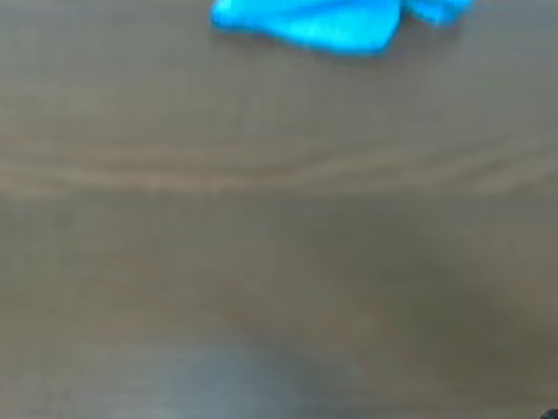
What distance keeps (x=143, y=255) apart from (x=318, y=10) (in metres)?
0.263

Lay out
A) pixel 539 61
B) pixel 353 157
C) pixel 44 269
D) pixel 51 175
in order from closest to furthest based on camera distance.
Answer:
pixel 44 269 < pixel 51 175 < pixel 353 157 < pixel 539 61

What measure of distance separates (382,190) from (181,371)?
180mm

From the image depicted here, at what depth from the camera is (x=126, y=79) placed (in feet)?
1.582

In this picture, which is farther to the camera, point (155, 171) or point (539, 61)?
point (539, 61)

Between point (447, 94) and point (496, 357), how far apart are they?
0.717 ft

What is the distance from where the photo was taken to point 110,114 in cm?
45.5

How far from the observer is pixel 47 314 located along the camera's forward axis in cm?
34.4

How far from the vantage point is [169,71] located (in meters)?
0.491

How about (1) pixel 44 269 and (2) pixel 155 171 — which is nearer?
(1) pixel 44 269

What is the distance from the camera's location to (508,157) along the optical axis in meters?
0.453

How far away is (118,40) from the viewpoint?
0.513 metres

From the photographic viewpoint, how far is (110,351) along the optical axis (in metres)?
0.333

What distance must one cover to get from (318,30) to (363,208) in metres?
0.177

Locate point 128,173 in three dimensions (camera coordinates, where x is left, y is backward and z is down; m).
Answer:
(0.101, -0.418, -0.024)

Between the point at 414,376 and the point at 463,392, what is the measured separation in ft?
0.083

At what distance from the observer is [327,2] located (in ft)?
1.708

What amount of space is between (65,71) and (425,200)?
0.937ft

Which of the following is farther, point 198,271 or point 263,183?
point 263,183

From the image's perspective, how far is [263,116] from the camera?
0.464 metres

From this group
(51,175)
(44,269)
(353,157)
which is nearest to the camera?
(44,269)

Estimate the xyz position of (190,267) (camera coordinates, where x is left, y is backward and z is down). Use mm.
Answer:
(53, -373, 34)

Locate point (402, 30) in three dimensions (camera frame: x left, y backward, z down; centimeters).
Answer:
(-10.1, -54.6, -14.9)
